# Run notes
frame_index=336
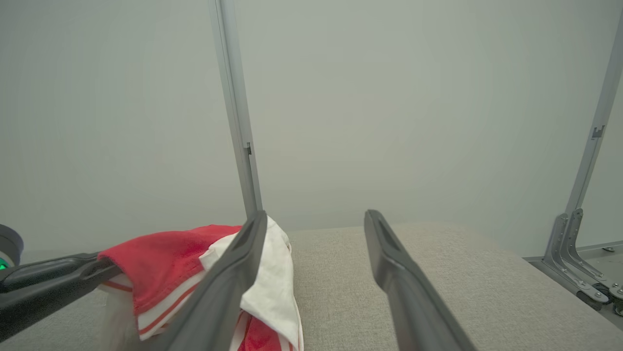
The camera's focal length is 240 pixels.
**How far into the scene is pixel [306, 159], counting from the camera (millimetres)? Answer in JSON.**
{"value_mm": 693}

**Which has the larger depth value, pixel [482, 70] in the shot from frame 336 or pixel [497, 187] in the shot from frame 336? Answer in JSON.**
{"value": "pixel [497, 187] in the shot from frame 336"}

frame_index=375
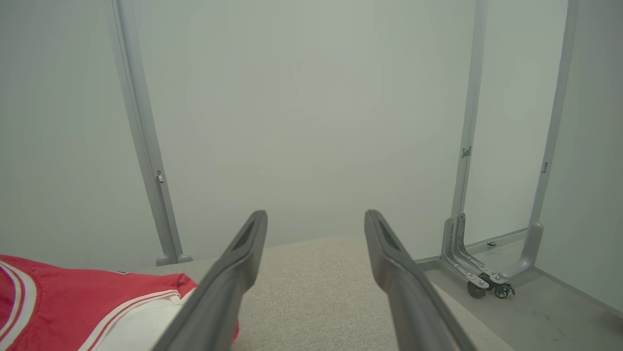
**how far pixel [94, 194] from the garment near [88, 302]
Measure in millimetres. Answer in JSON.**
{"value_mm": 493}

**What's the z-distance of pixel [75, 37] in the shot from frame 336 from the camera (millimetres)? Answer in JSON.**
{"value_mm": 587}

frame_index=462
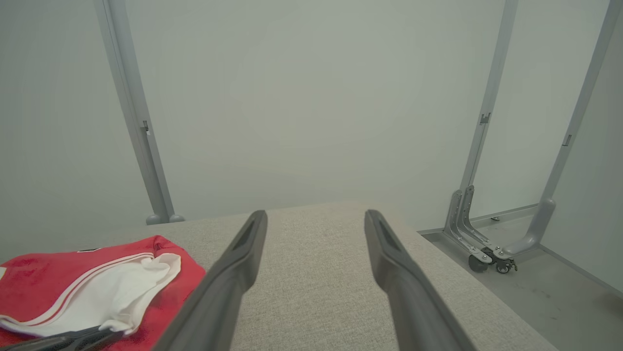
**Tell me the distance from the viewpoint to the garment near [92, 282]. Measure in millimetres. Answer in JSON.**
{"value_mm": 229}

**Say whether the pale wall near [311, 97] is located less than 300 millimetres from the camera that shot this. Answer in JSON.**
{"value": false}

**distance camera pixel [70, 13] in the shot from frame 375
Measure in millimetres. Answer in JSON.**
{"value_mm": 523}

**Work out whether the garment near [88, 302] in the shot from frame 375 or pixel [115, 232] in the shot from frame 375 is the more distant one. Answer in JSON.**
{"value": "pixel [115, 232] in the shot from frame 375"}

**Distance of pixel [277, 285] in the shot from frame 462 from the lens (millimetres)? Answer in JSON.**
{"value_mm": 267}

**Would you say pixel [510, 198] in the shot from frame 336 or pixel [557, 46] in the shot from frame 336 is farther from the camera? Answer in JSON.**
{"value": "pixel [510, 198] in the shot from frame 336"}

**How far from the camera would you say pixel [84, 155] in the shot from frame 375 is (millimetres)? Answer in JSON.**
{"value_mm": 604}

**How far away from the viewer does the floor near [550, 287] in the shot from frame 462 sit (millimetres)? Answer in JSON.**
{"value_mm": 733}

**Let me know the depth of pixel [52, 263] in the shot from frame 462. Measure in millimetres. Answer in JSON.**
{"value_mm": 261}

